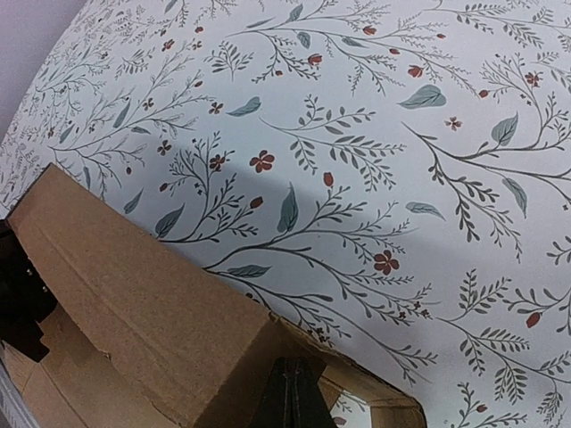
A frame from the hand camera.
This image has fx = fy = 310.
Compare the point at x=405, y=306 with the point at x=92, y=106: which one is closer to the camera?
the point at x=405, y=306
Between the point at x=503, y=115 and the point at x=103, y=304, which is further from where the shot was taken?
the point at x=503, y=115
What is the distance between the camera and the point at x=111, y=254?
~111 mm
Give me the range from the camera to the point at x=515, y=110.
~162 mm
Is the point at x=350, y=203 out past 85 mm from the camera?
yes
what's the real distance the point at x=405, y=306 to the point at x=350, y=203
~69 mm
How far apart are the point at x=92, y=106 and the point at x=515, y=110 in real space, point to point?
~415 mm
